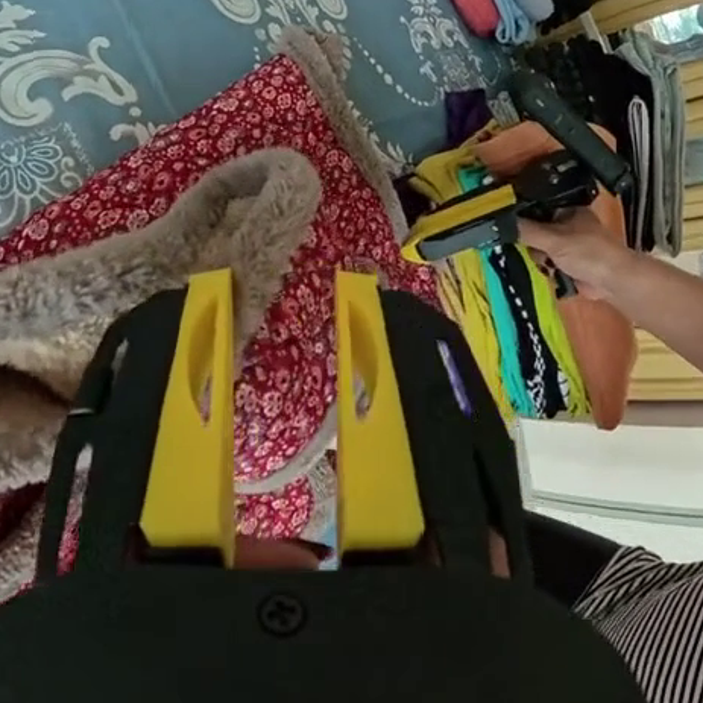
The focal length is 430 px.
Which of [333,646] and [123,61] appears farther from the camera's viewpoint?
[123,61]

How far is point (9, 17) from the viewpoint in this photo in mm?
190

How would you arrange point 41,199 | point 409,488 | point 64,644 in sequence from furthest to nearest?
point 41,199, point 409,488, point 64,644

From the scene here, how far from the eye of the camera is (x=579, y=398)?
20.83 inches

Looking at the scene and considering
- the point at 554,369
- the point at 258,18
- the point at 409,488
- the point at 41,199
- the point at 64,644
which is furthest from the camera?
the point at 554,369

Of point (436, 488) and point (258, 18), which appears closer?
point (436, 488)

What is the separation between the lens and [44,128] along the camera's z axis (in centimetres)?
23.1

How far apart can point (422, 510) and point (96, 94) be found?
36.1 cm

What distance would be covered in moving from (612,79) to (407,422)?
0.829 meters

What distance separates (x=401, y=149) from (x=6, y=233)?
0.476m

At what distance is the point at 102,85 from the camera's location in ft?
0.844

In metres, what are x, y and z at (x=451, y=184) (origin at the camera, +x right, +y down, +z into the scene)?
(0.128, -0.200, 0.494)

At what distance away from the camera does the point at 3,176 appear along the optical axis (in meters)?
0.216

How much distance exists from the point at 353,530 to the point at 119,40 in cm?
39.7

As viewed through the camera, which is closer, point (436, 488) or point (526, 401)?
point (436, 488)

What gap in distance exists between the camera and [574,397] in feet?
1.738

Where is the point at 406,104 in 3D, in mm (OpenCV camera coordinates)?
(88, -346, 542)

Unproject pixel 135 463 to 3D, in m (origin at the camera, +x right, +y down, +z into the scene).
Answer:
(-0.038, 0.021, 0.070)

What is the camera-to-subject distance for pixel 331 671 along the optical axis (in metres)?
0.047

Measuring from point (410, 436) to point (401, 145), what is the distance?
0.536 m

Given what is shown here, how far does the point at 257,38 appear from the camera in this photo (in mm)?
359

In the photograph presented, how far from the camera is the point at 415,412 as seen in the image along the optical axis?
86 millimetres

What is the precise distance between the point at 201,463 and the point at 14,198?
286 millimetres
